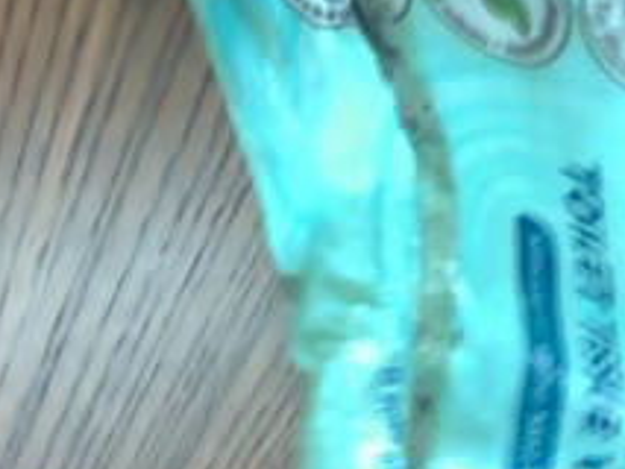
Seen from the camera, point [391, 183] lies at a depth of 9.6 cm.
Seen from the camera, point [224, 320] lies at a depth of 15.3 cm.
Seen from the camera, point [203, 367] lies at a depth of 15.9 cm.
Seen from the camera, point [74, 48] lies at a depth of 13.1 cm.
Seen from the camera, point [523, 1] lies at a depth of 8.7 cm.
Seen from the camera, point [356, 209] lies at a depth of 9.9 cm.
